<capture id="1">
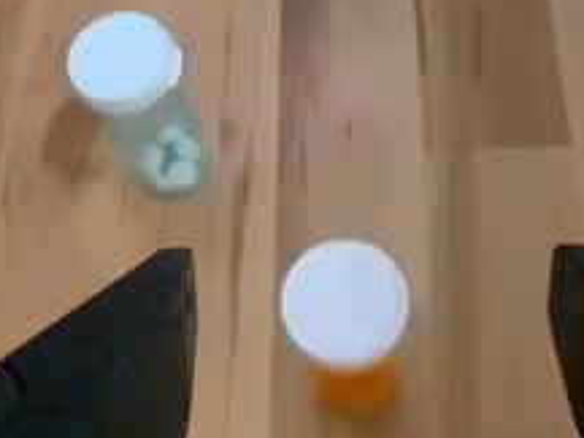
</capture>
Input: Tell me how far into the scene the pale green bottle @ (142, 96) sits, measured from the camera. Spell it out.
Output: Two hundred eight millimetres
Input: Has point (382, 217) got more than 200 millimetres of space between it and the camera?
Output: Yes
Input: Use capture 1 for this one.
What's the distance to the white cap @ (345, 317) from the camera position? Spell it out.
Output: One hundred eighty-one millimetres
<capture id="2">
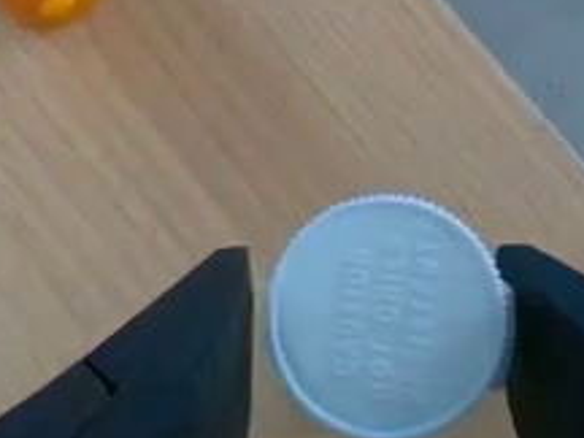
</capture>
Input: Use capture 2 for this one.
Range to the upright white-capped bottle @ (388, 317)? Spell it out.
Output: Ninety-five millimetres
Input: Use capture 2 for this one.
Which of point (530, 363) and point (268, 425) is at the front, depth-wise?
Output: Point (530, 363)
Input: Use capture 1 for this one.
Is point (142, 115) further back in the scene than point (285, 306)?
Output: Yes
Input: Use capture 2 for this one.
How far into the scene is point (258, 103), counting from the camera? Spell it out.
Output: One hundred sixty-one millimetres
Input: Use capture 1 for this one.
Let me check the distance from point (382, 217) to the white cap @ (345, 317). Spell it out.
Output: Seventy-seven millimetres
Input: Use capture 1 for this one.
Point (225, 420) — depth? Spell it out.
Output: Two hundred thirty-six millimetres
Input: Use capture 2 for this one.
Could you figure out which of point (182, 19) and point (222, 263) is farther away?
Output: Point (182, 19)
